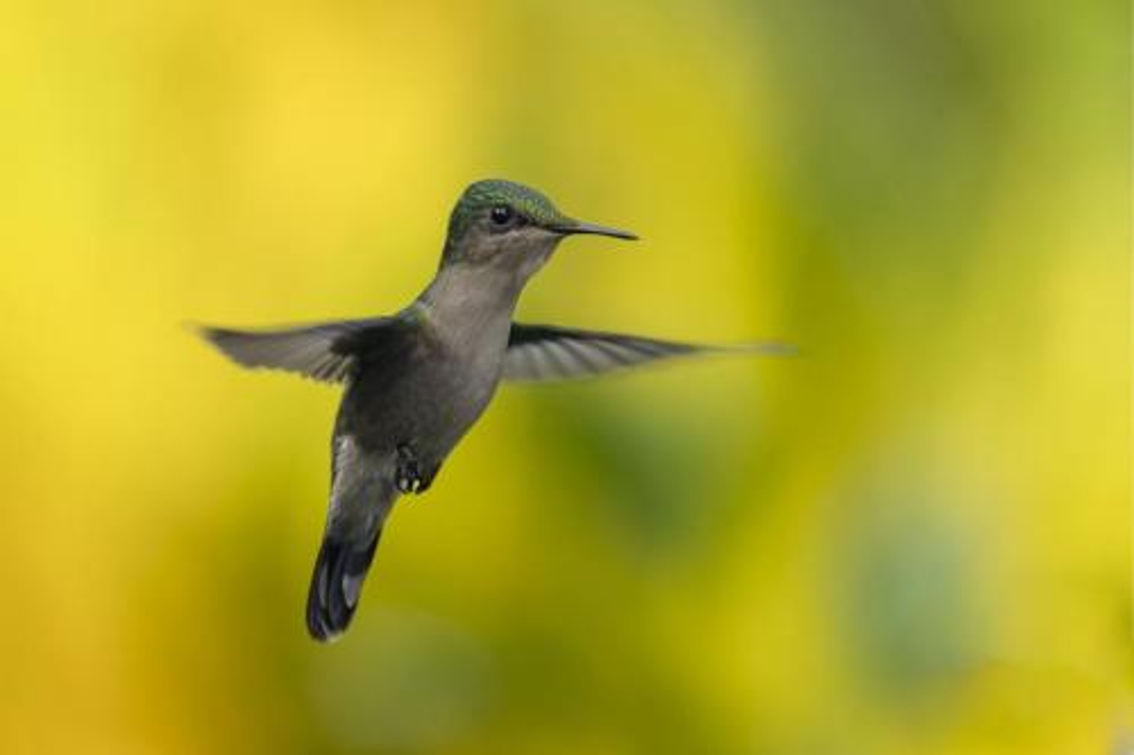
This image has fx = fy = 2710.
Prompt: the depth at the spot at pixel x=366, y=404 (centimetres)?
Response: Somewhere near 39 cm.

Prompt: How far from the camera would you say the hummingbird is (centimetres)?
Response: About 38 cm.

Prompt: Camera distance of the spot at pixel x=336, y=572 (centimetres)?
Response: Looks like 38 cm.

